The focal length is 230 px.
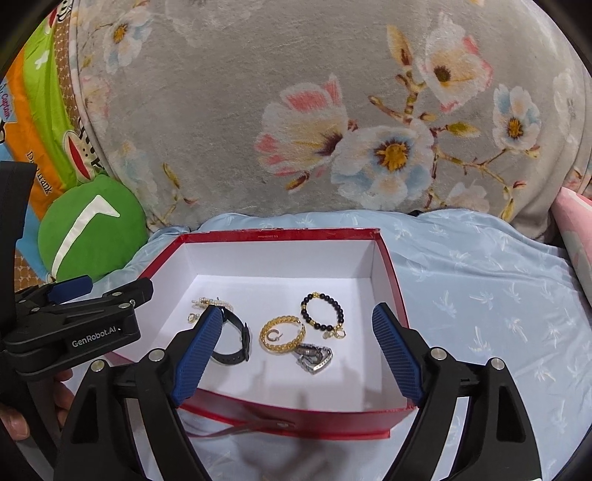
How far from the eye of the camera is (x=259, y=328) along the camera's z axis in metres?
0.292

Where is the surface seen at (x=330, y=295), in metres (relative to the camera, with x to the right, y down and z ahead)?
(0.050, 0.069, 0.334)

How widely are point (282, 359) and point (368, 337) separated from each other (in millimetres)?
108

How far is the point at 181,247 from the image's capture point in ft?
1.184

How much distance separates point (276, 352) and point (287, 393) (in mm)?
57

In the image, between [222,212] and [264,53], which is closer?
[264,53]

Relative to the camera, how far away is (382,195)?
453 millimetres

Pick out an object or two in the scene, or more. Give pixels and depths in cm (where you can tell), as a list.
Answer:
- light blue sheet (481, 296): 27.9 cm
- black bead bracelet (323, 311)
- gold chain bangle (283, 334)
- silver watch (315, 357): 23.9 cm

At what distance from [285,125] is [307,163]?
88 mm

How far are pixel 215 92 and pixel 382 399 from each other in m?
0.518

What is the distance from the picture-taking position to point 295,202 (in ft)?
1.600

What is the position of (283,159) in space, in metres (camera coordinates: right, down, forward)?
(-0.026, -0.172, 0.418)

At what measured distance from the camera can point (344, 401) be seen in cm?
19.8

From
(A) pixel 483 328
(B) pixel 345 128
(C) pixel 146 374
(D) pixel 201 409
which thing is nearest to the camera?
(C) pixel 146 374

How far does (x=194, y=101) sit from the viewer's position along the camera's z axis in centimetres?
33.8

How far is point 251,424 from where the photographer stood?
0.466 ft

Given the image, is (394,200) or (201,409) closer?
(201,409)

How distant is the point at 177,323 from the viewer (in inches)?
12.01
